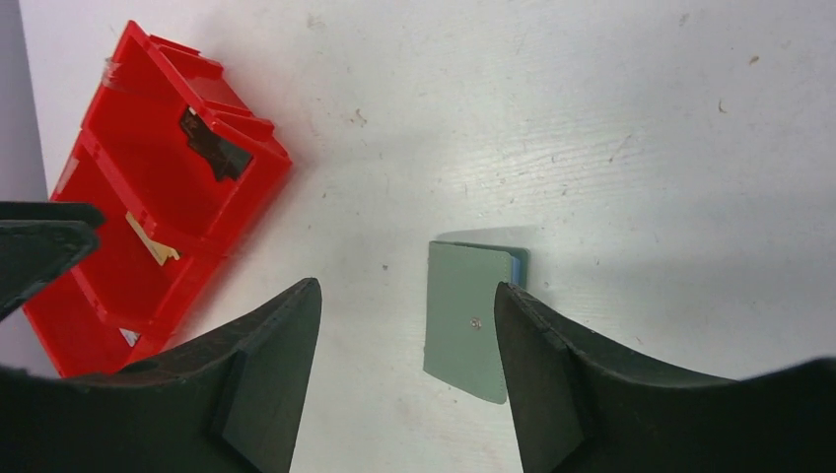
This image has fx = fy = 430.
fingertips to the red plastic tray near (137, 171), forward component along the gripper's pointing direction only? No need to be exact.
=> I'd say 222 mm.
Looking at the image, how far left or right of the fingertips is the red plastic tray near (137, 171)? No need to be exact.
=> For the red plastic tray near (137, 171): 258 mm to the left.
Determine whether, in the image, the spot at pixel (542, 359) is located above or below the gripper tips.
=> In the image, the spot at pixel (542, 359) is below the gripper tips.
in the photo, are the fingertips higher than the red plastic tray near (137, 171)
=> No.
